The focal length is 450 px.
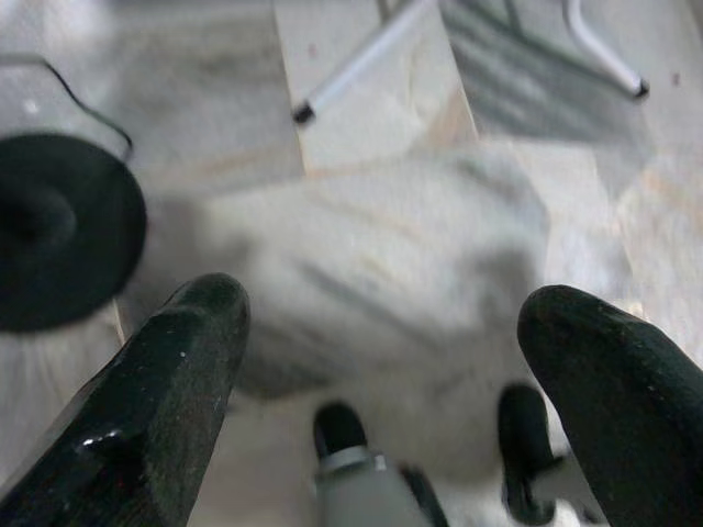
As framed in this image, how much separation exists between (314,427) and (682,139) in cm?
80.2

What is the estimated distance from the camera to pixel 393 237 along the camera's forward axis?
2.266ft

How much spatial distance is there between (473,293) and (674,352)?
63.5cm

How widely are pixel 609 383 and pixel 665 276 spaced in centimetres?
81.5

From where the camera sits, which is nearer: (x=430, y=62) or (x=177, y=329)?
(x=177, y=329)

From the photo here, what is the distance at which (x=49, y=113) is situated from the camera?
26.78 inches

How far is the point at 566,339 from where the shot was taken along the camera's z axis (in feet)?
0.273

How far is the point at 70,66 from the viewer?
27.49 inches

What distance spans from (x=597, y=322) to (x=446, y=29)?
2.686 feet

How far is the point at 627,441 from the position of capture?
0.221 ft

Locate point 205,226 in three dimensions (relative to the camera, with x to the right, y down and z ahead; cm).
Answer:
(-22.5, -5.1, 66.7)

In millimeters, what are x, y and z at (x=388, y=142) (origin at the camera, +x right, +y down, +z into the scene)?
(50, -191, 720)

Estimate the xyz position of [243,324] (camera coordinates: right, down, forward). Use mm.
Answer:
(-24, 14, 96)

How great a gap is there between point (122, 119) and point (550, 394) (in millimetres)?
761

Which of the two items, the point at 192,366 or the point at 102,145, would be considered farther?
the point at 102,145

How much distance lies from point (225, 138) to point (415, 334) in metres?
0.419

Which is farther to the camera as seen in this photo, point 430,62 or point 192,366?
point 430,62

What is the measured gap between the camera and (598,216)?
2.433 feet

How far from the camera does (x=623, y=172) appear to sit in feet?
2.513

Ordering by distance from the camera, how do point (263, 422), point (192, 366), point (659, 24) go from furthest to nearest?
point (659, 24)
point (263, 422)
point (192, 366)

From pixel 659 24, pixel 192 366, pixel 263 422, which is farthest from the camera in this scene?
pixel 659 24

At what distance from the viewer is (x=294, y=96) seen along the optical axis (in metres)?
0.718

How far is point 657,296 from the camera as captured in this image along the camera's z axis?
728mm
